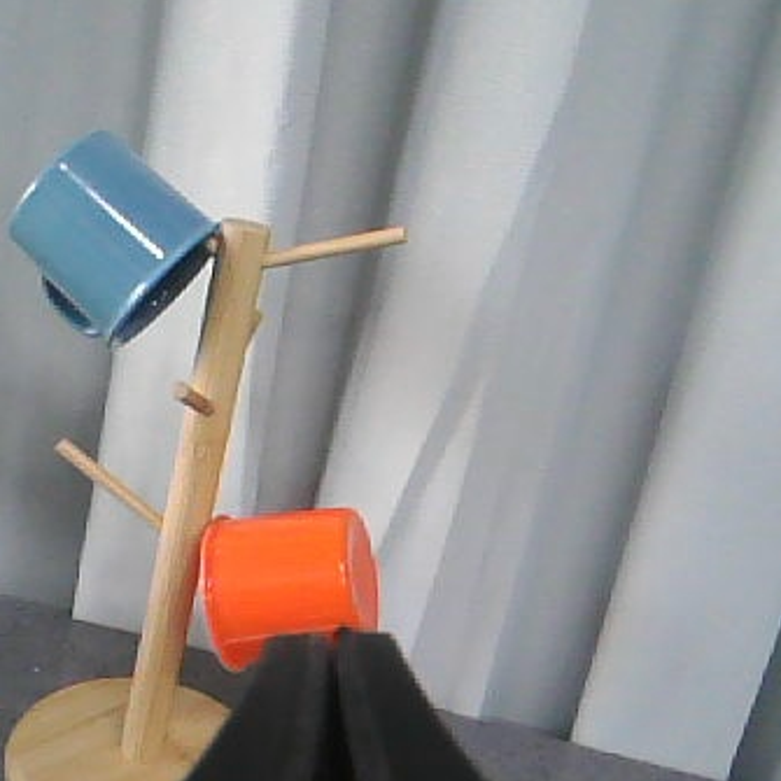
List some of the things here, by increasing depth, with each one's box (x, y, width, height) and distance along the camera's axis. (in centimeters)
blue mug: [9, 131, 208, 216]; 47.7 cm
orange mug: [200, 508, 178, 163]; 51.3 cm

